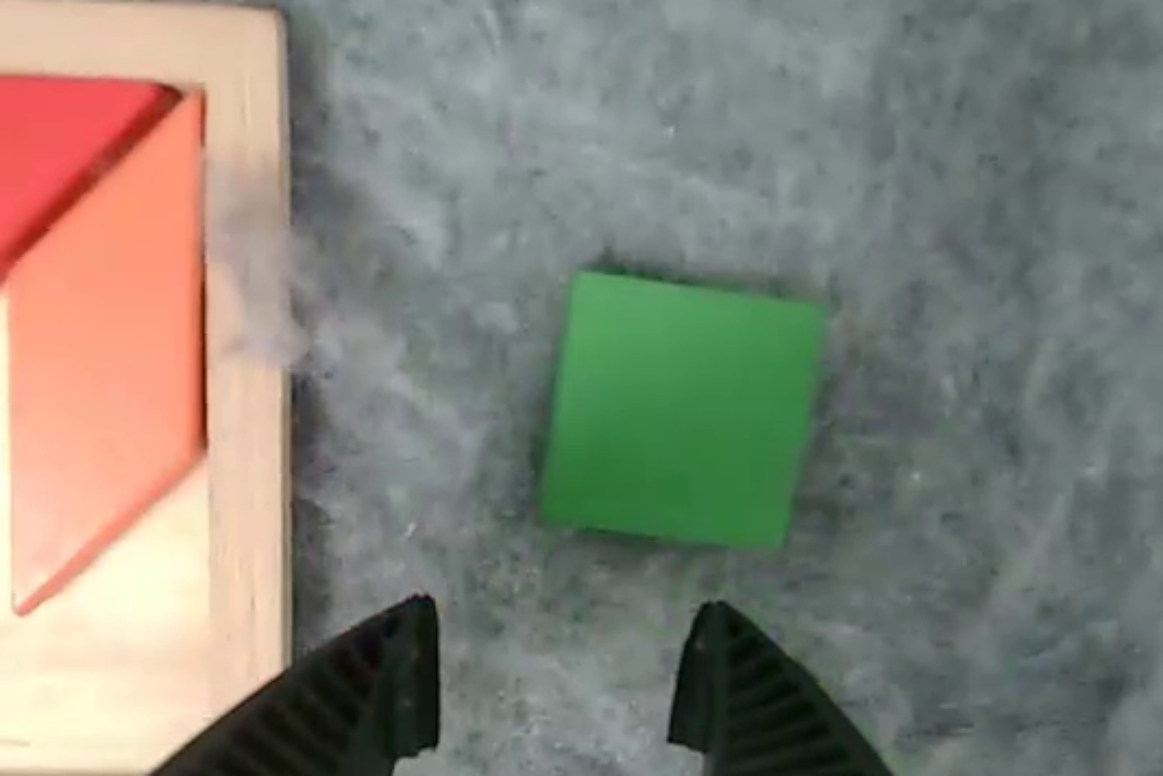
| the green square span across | 3.9cm |
